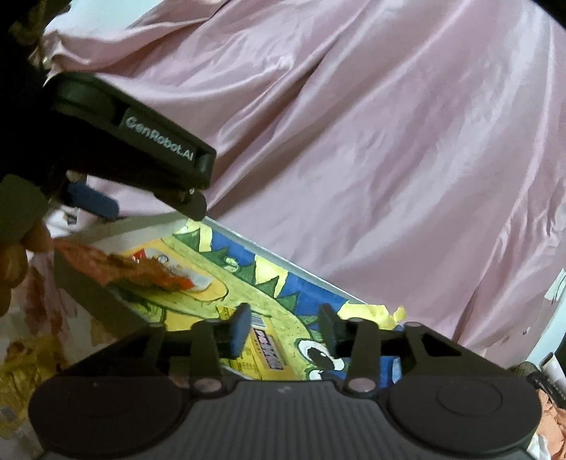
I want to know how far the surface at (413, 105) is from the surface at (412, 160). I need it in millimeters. About 123 mm.
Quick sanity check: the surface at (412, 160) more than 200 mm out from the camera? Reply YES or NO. YES.
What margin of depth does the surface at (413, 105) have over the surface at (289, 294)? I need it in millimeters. About 55 mm.
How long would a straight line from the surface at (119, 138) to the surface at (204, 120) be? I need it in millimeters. About 244 mm.
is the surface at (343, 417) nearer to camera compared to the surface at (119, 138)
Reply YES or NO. YES.
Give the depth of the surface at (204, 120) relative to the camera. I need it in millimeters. About 281 mm.
